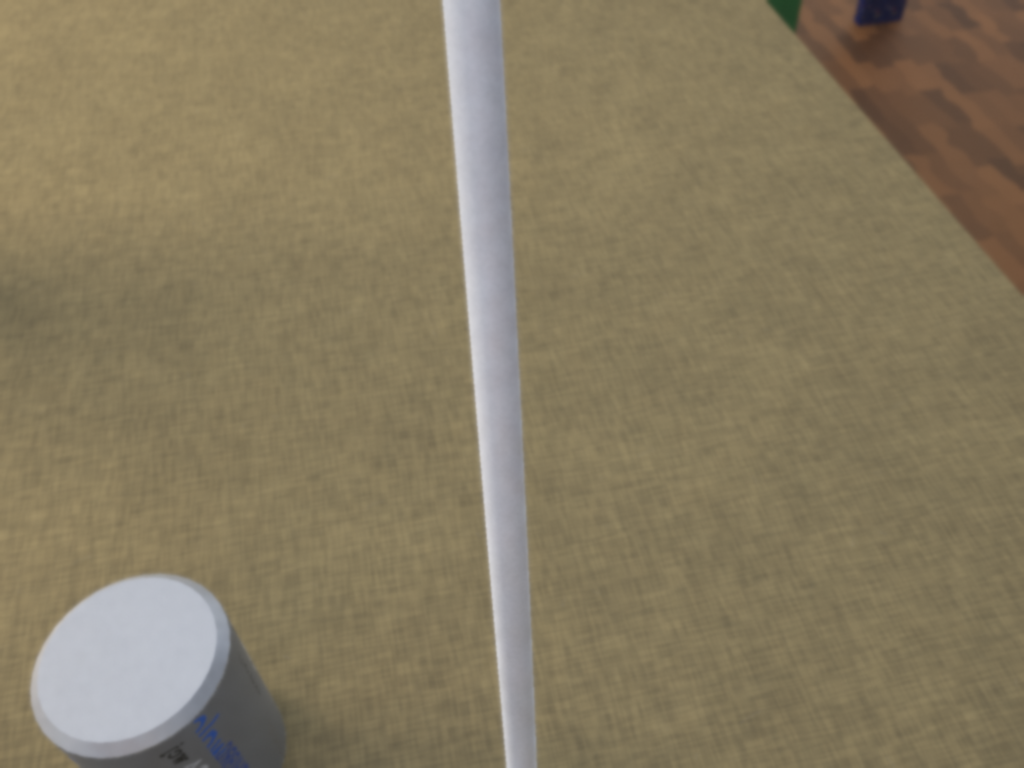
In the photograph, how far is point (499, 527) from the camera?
15.6 centimetres

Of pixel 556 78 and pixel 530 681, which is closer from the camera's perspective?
pixel 530 681

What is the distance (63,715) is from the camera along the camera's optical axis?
0.329 meters

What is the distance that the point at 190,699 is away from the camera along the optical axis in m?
0.331

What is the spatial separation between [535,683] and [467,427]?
0.548 feet

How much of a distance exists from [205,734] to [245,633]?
127mm

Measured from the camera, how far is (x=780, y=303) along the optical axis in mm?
619

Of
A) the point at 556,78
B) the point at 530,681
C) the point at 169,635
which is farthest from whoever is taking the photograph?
the point at 556,78

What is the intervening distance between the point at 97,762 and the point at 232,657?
0.186 ft

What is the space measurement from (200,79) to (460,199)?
31.89 inches

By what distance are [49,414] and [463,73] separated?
0.541 metres

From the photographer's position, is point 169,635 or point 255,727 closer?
point 169,635

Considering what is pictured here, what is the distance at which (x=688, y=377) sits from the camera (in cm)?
57.7

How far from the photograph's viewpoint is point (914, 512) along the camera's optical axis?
505mm

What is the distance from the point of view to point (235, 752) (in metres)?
0.368

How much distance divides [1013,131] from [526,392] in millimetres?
2294

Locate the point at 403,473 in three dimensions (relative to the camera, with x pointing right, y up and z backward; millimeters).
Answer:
(-64, -53, -533)

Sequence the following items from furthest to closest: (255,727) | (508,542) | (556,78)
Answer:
(556,78)
(255,727)
(508,542)

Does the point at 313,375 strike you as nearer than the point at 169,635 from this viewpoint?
No

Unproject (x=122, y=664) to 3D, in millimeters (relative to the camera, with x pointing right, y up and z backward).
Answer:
(-147, -106, -341)

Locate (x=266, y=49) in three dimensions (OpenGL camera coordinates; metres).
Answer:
(-0.237, 0.322, -0.873)

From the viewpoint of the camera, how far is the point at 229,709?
35.2 centimetres

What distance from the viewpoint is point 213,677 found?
33.9 cm
